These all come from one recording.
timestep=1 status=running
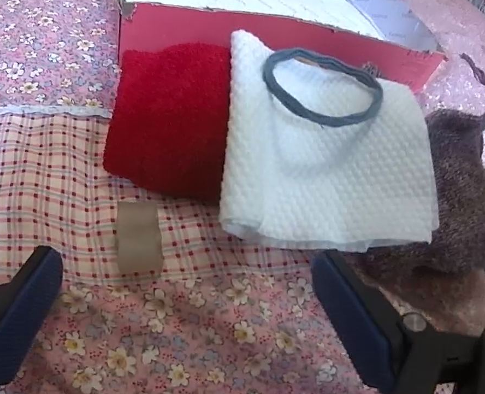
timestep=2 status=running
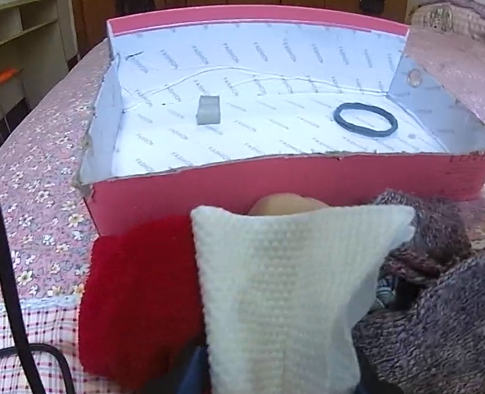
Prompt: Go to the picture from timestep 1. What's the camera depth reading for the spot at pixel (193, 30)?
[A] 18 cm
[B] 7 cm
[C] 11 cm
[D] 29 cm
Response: [A] 18 cm

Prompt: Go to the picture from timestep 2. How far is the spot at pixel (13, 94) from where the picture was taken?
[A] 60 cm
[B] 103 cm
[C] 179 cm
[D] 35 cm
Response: [C] 179 cm

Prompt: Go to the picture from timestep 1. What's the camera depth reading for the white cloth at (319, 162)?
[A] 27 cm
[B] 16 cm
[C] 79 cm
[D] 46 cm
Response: [B] 16 cm

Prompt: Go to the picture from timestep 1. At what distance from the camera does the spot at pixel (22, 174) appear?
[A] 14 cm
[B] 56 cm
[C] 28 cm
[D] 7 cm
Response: [A] 14 cm

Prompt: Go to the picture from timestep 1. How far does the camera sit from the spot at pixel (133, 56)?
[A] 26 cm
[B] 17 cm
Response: [B] 17 cm

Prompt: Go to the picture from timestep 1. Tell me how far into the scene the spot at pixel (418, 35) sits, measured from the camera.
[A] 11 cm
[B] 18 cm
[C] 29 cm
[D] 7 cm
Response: [C] 29 cm

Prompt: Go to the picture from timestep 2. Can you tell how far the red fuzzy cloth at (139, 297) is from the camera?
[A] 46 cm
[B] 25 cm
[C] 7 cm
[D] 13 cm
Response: [D] 13 cm

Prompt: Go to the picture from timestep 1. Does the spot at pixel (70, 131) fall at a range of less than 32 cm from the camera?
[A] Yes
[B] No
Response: [A] Yes

